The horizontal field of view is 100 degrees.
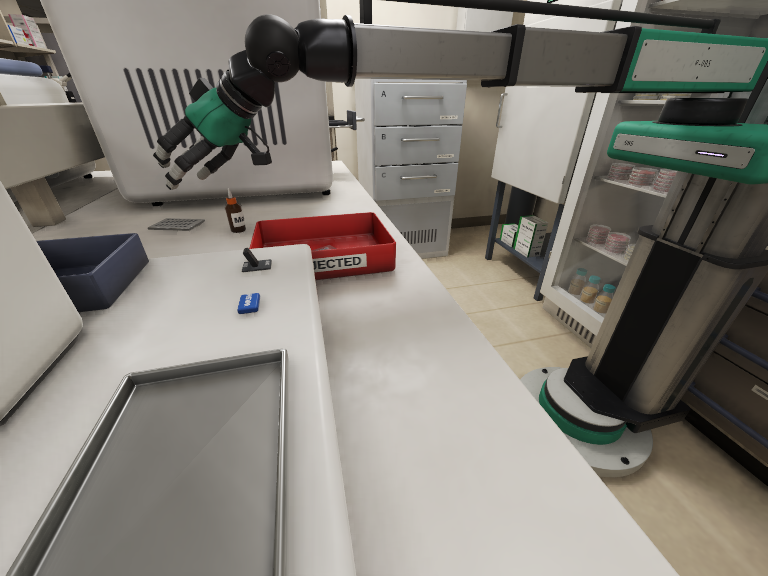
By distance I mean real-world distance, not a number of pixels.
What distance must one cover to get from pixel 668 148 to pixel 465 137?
2.283 meters

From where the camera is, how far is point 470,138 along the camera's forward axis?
2.797 metres

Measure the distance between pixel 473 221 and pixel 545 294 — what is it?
4.959 ft

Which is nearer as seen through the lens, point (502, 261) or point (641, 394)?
point (641, 394)

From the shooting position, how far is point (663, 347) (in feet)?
3.351

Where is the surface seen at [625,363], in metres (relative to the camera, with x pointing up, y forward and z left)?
(-0.271, 1.155, -0.865)

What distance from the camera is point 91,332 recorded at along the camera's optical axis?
0.843 ft

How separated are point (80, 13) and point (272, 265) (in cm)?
64.0

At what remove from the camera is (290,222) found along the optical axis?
54.6 cm

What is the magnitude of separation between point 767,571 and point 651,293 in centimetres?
79.8

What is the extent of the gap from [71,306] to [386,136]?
80.69 inches

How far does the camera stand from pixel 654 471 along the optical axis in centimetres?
111.9

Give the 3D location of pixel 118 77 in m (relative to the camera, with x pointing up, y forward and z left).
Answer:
(0.401, 0.613, 0.505)

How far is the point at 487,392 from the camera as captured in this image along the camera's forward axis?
28.0 cm

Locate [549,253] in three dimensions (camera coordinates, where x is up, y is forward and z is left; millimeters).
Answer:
(202, 1890, -971)

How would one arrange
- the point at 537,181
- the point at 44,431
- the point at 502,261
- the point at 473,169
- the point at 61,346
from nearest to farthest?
1. the point at 44,431
2. the point at 61,346
3. the point at 537,181
4. the point at 502,261
5. the point at 473,169

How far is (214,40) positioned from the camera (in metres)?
0.620

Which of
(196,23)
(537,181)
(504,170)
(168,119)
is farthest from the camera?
(504,170)

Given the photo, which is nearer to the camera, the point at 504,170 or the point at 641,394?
the point at 641,394

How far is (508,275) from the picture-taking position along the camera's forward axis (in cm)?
235.1

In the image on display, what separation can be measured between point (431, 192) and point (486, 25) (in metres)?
1.241

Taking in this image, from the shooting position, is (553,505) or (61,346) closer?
(553,505)

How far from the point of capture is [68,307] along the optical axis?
0.238 metres
